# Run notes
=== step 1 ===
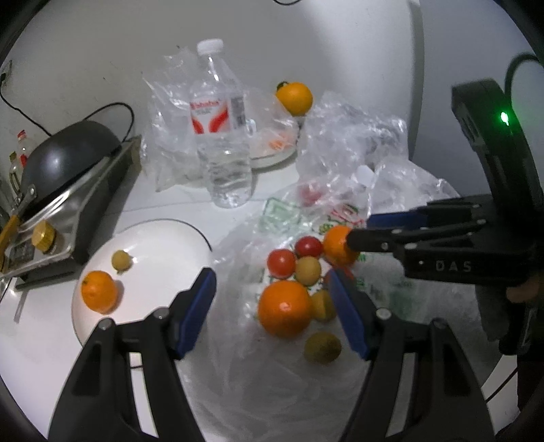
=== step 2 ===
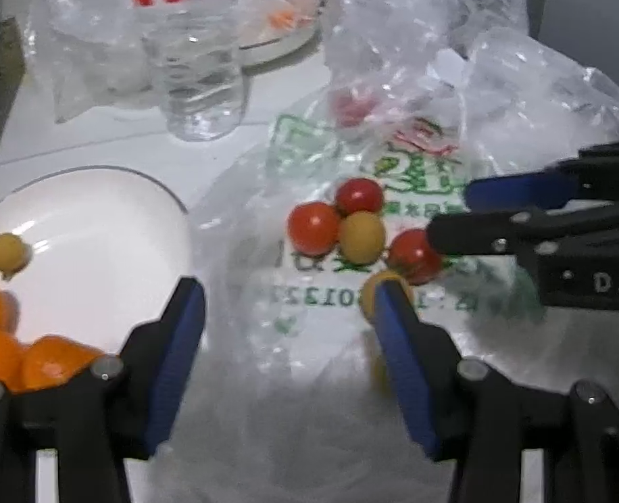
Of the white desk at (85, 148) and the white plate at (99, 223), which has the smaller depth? white plate
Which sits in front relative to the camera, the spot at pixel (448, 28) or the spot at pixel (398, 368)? spot at pixel (398, 368)
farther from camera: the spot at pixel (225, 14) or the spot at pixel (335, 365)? spot at pixel (225, 14)
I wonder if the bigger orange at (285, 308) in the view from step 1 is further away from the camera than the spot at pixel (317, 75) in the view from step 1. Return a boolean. false
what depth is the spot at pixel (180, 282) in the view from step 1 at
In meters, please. 0.188
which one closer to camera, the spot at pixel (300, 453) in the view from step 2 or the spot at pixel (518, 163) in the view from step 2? spot at pixel (300, 453) in the view from step 2
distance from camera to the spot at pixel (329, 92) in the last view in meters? 0.245
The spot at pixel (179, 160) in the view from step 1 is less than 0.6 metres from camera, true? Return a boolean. true
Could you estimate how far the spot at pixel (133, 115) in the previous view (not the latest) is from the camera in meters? 0.427
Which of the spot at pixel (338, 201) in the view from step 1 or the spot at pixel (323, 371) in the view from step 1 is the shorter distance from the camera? spot at pixel (323, 371) in the view from step 1
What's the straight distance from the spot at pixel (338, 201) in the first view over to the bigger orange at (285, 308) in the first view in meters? 0.133
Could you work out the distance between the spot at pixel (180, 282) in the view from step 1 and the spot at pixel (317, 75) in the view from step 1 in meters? 0.624
